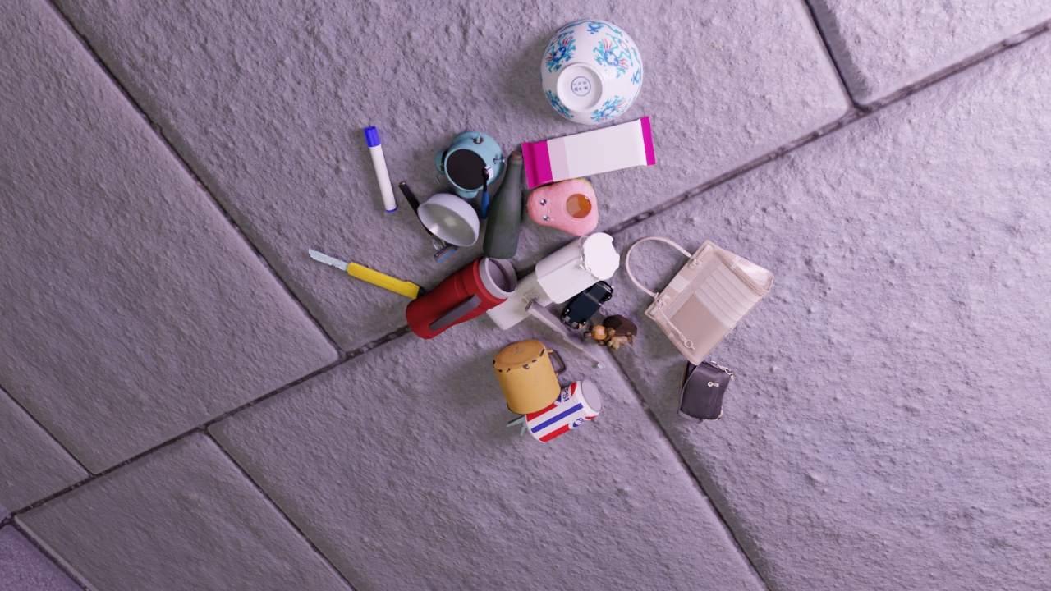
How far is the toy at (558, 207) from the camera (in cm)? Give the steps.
Edges: (526, 207), (598, 207)
Real span parallel to the image plane ≈ 10.9 cm
Span in the image = 598 - 526 = 72 px
Focal length ≈ 750 px
Distance = focal length * real span / span in the image = 750 * 10.9 / 72 = 113.5 cm
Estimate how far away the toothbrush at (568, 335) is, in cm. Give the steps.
Edges: (529, 305), (604, 365)
Real span parallel to the image plane ≈ 16.4 cm
Span in the image = sqrt((604 - 529)^2 + (365 - 305)^2) = 96 px
Distance = focal length * real span / span in the image = 750 * 16.4 / 96 = 128.1 cm
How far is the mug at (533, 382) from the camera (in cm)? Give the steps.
Edges: (528, 339), (528, 414)
Real span parallel to the image plane ≈ 13.0 cm
Span in the image = 414 - 339 = 75 px
Distance = focal length * real span / span in the image = 750 * 13.0 / 75 = 130.0 cm
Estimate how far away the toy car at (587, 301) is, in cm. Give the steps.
Edges: (606, 282), (565, 324)
Real span parallel to the image plane ≈ 9.7 cm
Span in the image = sqrt((606 - 565)^2 + (324 - 282)^2) = 59 px
Distance = focal length * real span / span in the image = 750 * 9.7 / 59 = 123.3 cm
